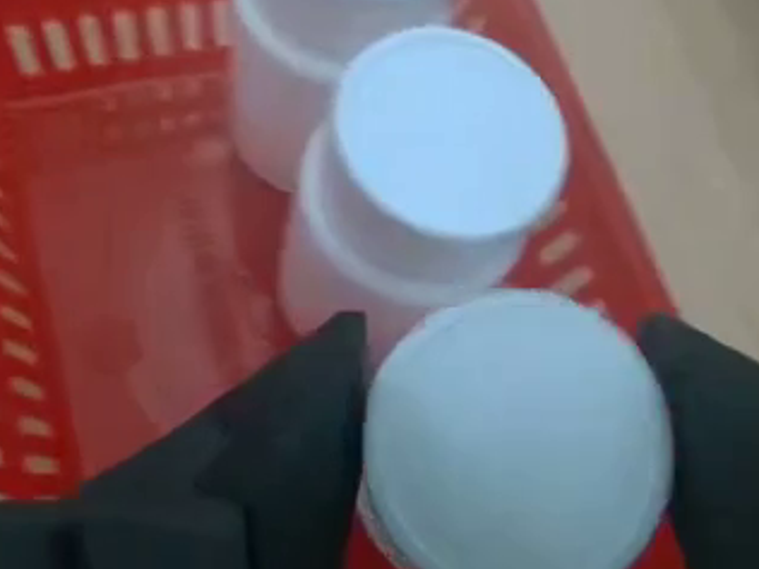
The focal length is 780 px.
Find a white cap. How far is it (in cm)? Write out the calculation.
Position in the image: (517, 421)
Edge pixels: (366, 451), (671, 451)
Span in the image = 671 - 366 = 305 px
True span: about 3.5 cm
Distance from the camera = focal length * true span / span in the image = 780 * 3.5 / 305 = 9.0 cm
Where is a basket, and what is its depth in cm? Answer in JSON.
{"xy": [70, 224], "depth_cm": 16.6}
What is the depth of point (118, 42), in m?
0.173
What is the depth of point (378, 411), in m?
0.089
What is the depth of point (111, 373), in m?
0.156
